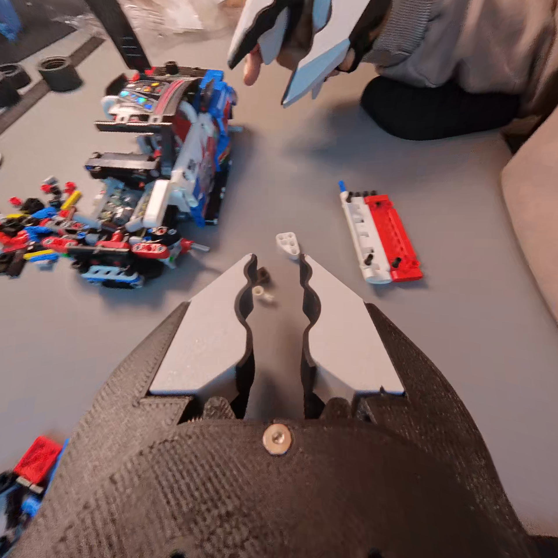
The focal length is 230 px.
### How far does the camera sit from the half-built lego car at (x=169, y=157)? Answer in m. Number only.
0.171

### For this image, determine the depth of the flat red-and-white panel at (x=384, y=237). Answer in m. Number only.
0.200

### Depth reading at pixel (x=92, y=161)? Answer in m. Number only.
0.172

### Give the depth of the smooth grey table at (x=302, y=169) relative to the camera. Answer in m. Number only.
0.249

